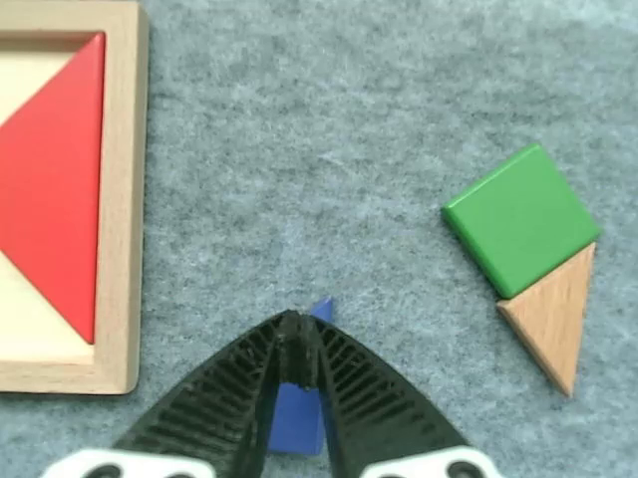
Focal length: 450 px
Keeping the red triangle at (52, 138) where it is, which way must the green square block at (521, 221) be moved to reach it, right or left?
left
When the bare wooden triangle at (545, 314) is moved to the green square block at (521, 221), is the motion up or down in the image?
up
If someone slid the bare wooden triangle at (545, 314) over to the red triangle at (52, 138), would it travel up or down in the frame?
up
